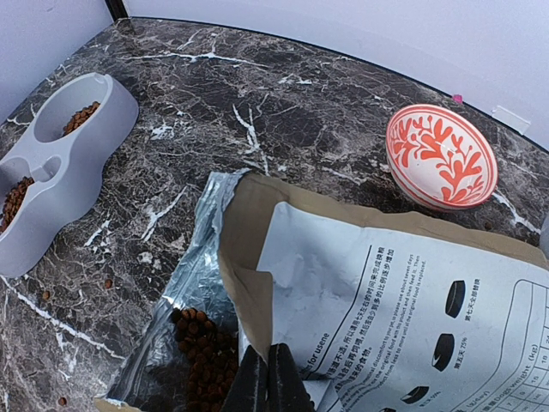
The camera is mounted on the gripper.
Give the depth of pixel 169,22 relative to the camera. Use a full sentence. The camera sees pixel 169,22 at a depth of 485 mm.
Distance of pixel 75,123 from the lens? Use a full sentence. From the viewpoint of this photo, pixel 75,123 is 340 mm away.
As seen in the photo, which lies farther from the camera: pixel 160,45 or pixel 326,78? Use a full sentence. Of pixel 160,45 and pixel 326,78, the one with the larger depth is pixel 160,45.
Could you tell me how far apart pixel 326,78 and pixel 69,166 really are? Use a full sentence. From pixel 326,78 to pixel 69,166 it is 329 mm.
I need the actual distance from pixel 75,123 to pixel 358,166, not the on-screen one. Use a full sentence. The vector from pixel 75,123 to pixel 358,166 has a length of 371 mm.
please estimate depth for pixel 358,166
Use a full sentence. The scene depth at pixel 358,166 is 291 mm.
what is distance of pixel 322,178 to the camera
Use a full sentence. Seen from the camera, pixel 322,178 lies at a depth of 287 mm.
